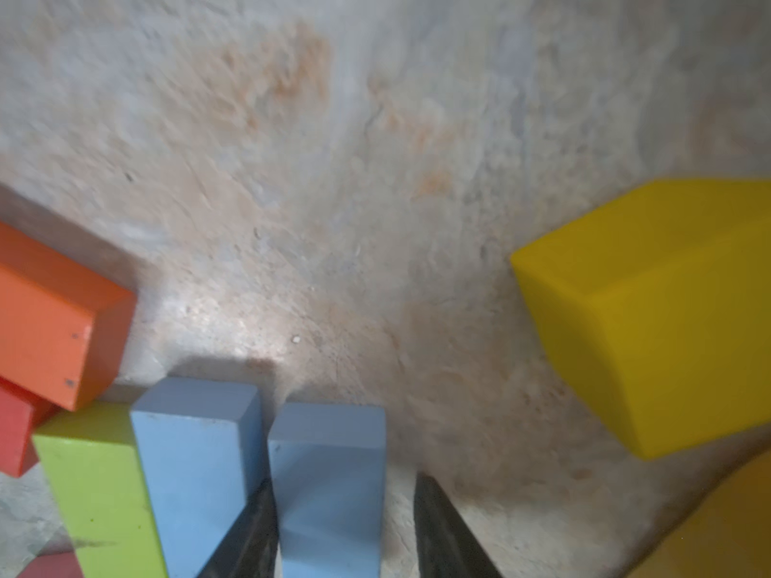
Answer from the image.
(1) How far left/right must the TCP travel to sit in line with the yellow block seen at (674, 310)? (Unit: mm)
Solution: 44 mm right.
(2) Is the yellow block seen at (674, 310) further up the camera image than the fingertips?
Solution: Yes.
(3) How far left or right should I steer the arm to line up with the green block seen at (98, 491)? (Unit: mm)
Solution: 72 mm left.
